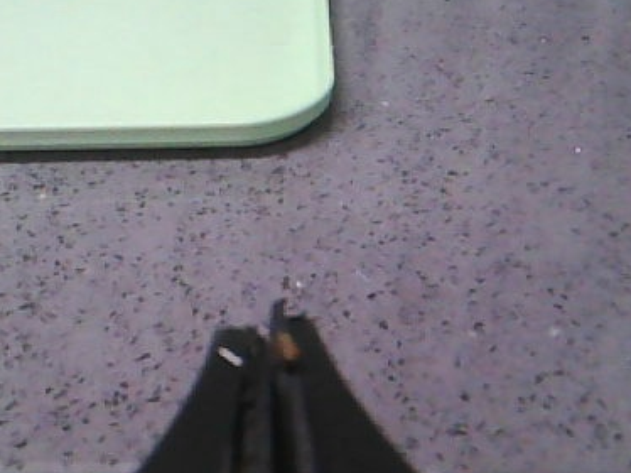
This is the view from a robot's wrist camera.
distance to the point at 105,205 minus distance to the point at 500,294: 1.3 in
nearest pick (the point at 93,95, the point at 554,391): The point at 554,391
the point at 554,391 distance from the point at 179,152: 5.8 in
